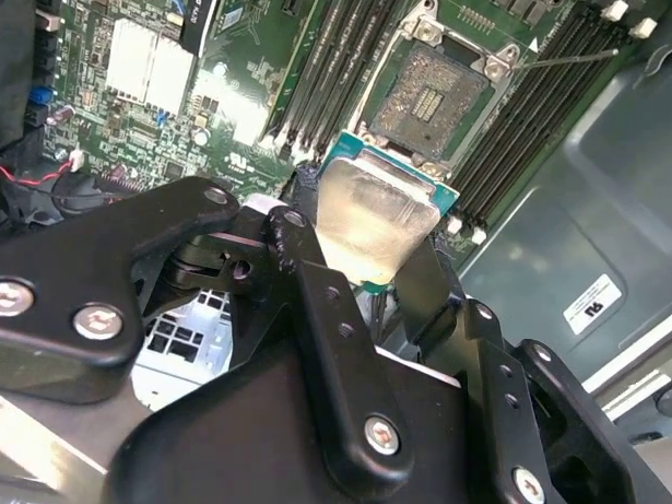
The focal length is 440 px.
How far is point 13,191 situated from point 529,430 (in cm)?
31.1

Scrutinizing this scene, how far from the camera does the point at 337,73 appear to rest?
255mm

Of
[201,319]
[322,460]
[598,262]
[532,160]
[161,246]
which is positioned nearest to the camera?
[322,460]

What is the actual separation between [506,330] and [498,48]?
165mm

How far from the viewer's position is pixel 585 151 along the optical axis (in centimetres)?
26.0

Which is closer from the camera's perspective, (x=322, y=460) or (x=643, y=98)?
(x=322, y=460)

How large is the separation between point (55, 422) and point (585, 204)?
0.261 m

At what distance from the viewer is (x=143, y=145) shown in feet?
0.936

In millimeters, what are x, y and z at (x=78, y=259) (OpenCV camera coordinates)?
(-41, 1, 68)

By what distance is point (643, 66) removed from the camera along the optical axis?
24.0 centimetres

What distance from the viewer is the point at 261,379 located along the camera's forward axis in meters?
0.069

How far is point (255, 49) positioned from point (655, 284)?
0.235 metres

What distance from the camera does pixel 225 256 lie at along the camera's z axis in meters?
0.105

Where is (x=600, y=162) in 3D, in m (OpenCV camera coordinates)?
(0.151, -0.051, 0.245)

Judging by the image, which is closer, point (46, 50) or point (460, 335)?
point (460, 335)

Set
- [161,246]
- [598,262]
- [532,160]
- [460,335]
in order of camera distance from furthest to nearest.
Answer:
[532,160]
[598,262]
[460,335]
[161,246]

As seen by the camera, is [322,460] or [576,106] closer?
[322,460]

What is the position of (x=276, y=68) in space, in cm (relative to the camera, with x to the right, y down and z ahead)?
(-3.5, -10.9, 25.5)

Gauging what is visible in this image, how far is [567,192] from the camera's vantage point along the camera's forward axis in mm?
258

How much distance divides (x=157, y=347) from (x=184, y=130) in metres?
0.146

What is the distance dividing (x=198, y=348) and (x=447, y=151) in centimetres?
21.9

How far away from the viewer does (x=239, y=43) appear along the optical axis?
248mm

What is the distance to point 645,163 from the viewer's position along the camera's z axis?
217mm
